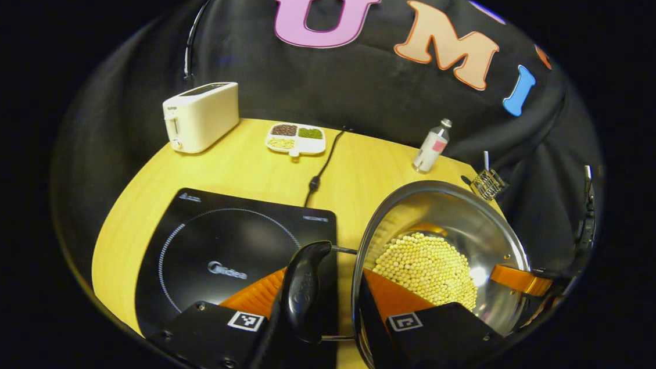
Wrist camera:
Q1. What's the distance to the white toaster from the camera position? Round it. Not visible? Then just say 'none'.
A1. 13 inches.

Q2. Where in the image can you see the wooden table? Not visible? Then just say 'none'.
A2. 246,170

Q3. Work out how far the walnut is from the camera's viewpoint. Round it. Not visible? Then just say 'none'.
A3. none

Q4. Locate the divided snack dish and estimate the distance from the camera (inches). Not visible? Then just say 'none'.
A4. 296,138, 19 inches

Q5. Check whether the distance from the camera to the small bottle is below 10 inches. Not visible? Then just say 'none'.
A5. No.

